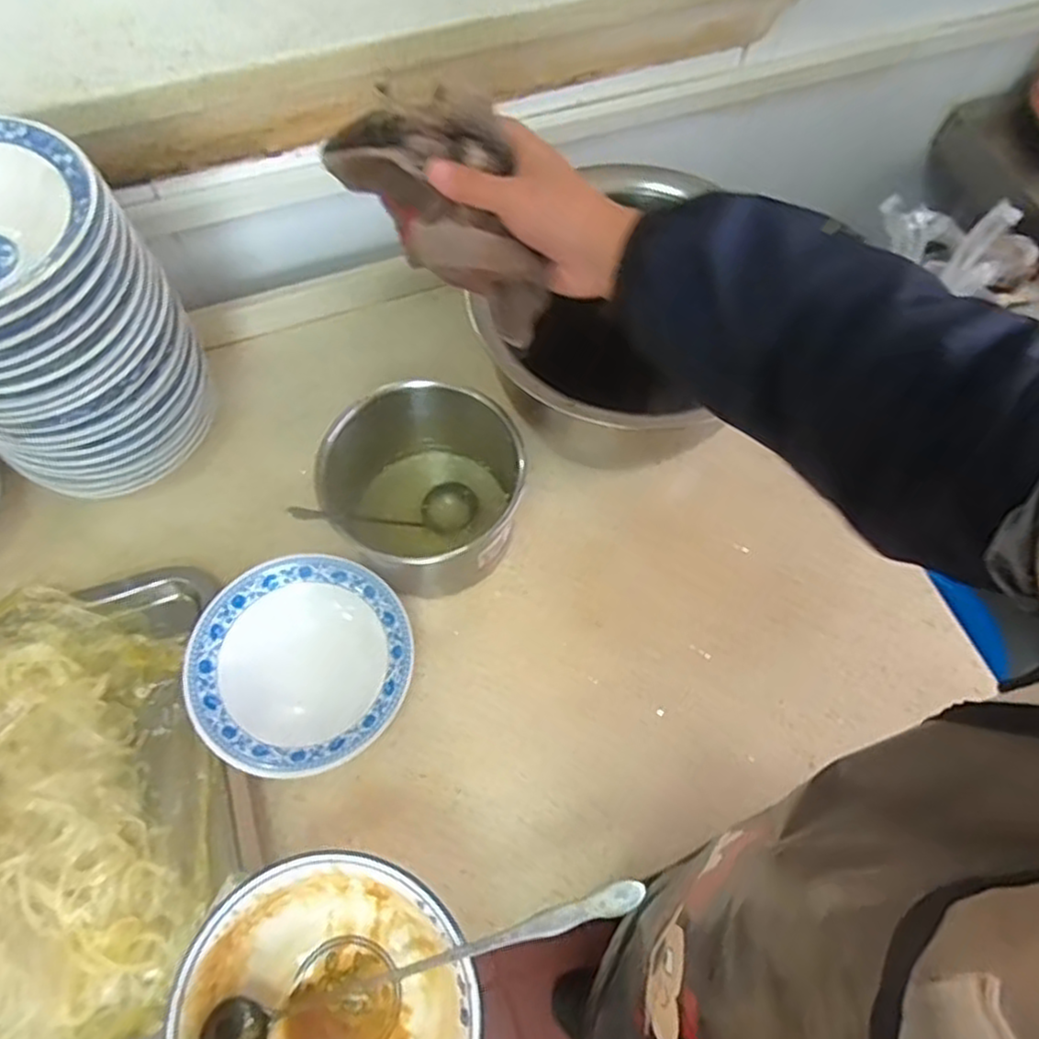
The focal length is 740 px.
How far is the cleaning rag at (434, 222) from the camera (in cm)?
44.3
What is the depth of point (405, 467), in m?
0.548
